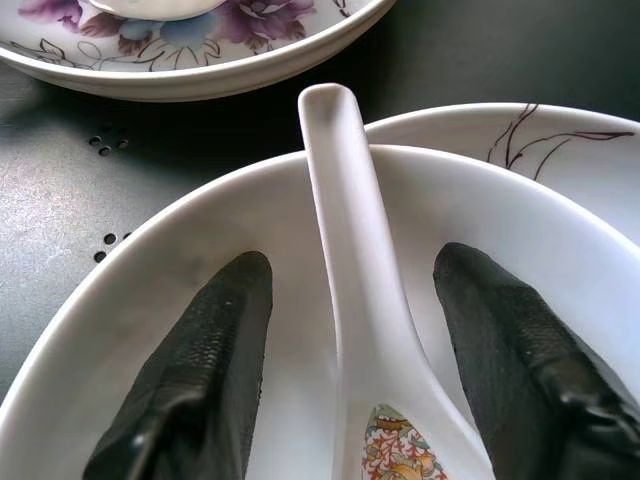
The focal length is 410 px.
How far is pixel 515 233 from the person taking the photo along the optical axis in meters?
0.097

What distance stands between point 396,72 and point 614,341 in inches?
5.07

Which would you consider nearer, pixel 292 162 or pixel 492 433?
pixel 492 433

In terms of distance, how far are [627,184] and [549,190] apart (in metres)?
0.050

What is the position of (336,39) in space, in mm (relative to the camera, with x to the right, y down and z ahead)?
(6, -67, 135)

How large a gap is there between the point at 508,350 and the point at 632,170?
90 millimetres

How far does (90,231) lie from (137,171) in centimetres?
2.8

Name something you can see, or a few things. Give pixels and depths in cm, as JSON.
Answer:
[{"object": "white bowl", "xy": [120, 330], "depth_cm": 8.7}, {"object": "white ceramic soup spoon", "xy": [354, 289], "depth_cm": 9.5}]

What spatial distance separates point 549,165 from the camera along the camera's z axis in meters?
0.128

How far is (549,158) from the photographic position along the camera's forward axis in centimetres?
12.6

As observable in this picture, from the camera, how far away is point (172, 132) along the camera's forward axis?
16.2 cm

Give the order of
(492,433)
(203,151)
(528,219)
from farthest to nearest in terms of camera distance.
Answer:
(203,151)
(528,219)
(492,433)

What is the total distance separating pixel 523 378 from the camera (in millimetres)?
61

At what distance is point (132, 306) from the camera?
0.088 m

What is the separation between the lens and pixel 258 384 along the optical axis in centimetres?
8.7

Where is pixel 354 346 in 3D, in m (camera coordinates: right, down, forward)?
(0.008, 0.025, 0.094)

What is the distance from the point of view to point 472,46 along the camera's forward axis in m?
0.177

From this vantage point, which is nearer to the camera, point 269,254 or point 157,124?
point 269,254
